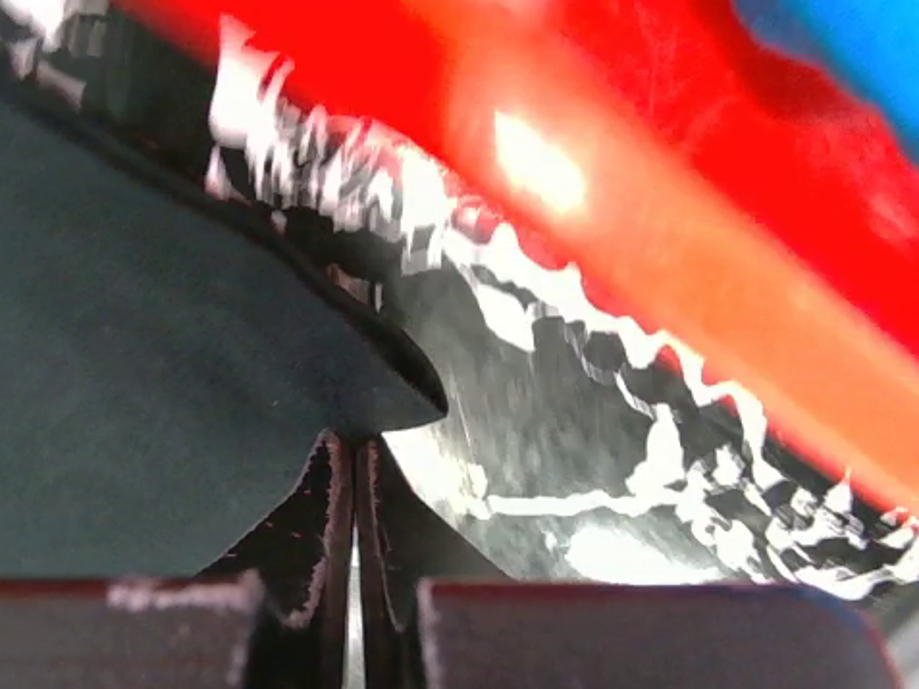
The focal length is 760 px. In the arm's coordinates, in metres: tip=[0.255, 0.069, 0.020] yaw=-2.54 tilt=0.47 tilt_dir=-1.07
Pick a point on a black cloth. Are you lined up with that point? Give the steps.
Black cloth: pixel (24, 360)
Spot straight below the gripper: (352, 424)
Gap right in the picture ≈ -0.067 m
Gap up in the picture ≈ 0.016 m
Picture right, in the arm's axes = (cos(yaw), sin(yaw)) = (cos(-2.54), sin(-2.54)) = (-0.824, -0.566)
Picture up, in the arm's axes = (-sin(yaw), cos(yaw)) = (0.566, -0.824)
Move = gap right * picture right + gap up * picture up = -0.067 * (-0.824, -0.566) + 0.016 * (0.566, -0.824) = (0.064, 0.025) m
New position = tip + move = (0.255, 0.069) + (0.064, 0.025) = (0.319, 0.094) m
Distance to move = sqrt(0.064^2 + 0.025^2) = 0.069 m
Lined up (within 0.02 m)? 0.069 >= 0.02, so no
